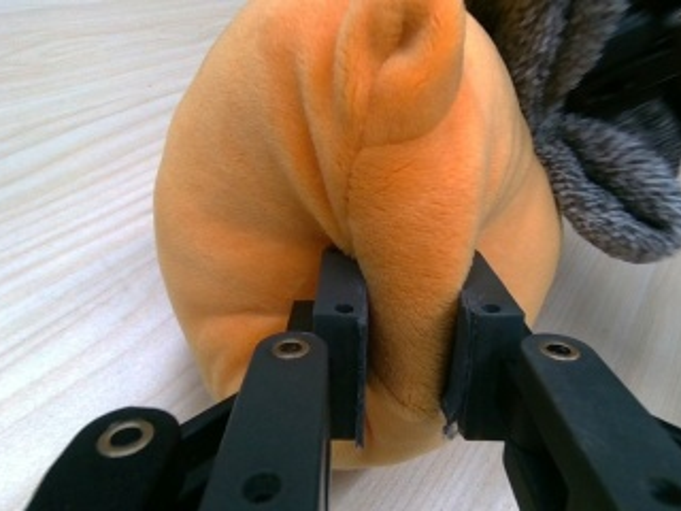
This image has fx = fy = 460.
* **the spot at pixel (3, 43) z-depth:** 0.256 meters
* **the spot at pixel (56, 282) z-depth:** 0.168 meters
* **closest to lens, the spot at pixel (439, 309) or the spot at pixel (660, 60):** the spot at pixel (439, 309)
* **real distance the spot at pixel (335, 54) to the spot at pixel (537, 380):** 0.057 meters
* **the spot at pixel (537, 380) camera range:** 0.063 meters
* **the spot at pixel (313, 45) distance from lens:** 0.074 meters
